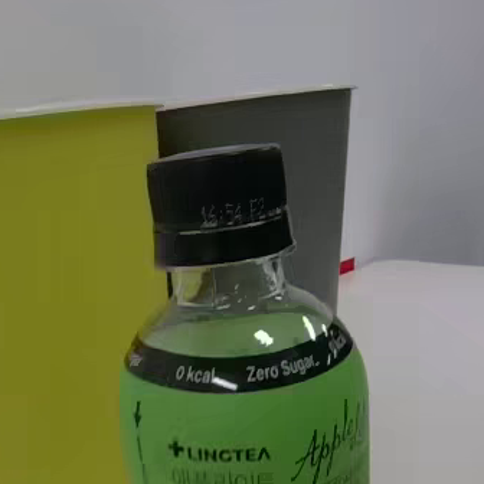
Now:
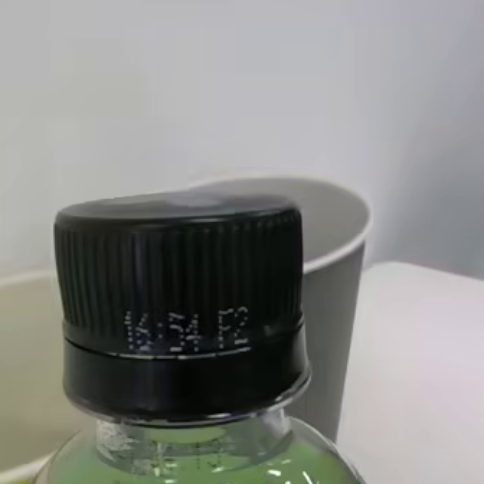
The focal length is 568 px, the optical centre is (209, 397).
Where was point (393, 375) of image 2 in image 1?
[394, 321]
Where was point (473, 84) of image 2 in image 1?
[458, 105]
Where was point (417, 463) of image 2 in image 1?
[420, 372]
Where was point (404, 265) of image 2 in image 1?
[403, 261]
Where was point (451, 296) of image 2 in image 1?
[451, 275]
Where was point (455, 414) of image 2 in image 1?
[459, 341]
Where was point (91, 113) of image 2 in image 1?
[95, 14]
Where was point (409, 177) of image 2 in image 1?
[403, 178]
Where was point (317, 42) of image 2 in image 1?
[307, 20]
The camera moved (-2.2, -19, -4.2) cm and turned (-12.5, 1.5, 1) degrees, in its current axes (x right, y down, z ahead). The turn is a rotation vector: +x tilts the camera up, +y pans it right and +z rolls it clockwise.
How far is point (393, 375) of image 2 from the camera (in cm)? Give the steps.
Same point in image 1: (394, 321)
Lens distortion: small
With the camera's turn undone = (394, 321) rotated by (12.5, -1.5, -1) degrees = (385, 187)
Parallax in y = 187 − 375 = -188 px
Pixels from centre = 187 − 397 = -210 px
Depth = (focal length × move down − pixels from centre × move ahead) / parallax = (568 × (-19) − (-210) × (-4.2)) / (-188) = (-10792 − 882) / (-188) = -11674 / (-188) = 62.1 cm
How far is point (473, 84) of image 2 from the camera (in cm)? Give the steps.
Same point in image 1: (458, 105)
Lens distortion: small
With the camera's turn undone = (458, 105) rotated by (12.5, -1.5, -1) degrees = (470, -75)
Parallax in y = -75 − 84 = -159 px
Pixels from centre = -75 − 397 = -472 px
Depth = (focal length × move down − pixels from centre × move ahead) / parallax = (568 × (-19) − (-472) × (-4.2)) / (-159) = (-10792 − 1982.4) / (-159) = -12774.4 / (-159) = 80.3 cm
